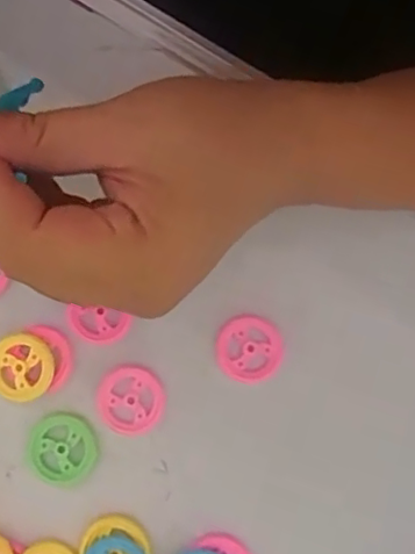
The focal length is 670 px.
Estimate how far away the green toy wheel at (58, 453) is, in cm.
29.4
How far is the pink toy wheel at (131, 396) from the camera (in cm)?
30.0
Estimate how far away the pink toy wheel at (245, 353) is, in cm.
30.5
